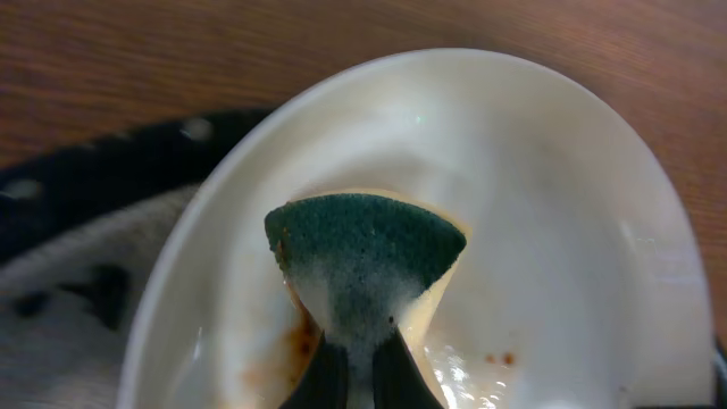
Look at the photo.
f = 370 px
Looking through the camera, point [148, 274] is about 4 in away.
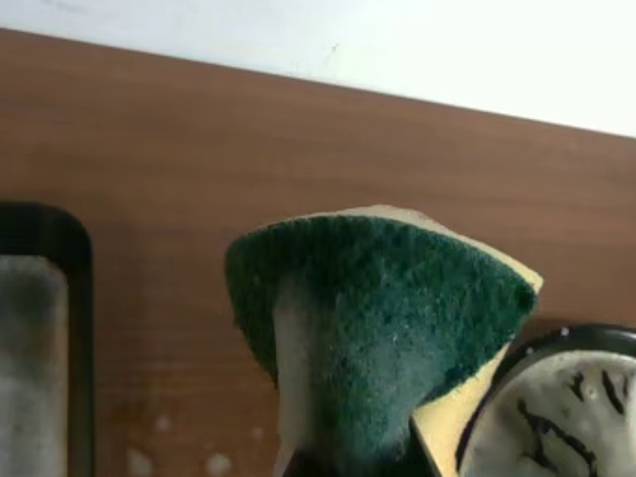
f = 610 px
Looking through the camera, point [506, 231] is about 19 in away.
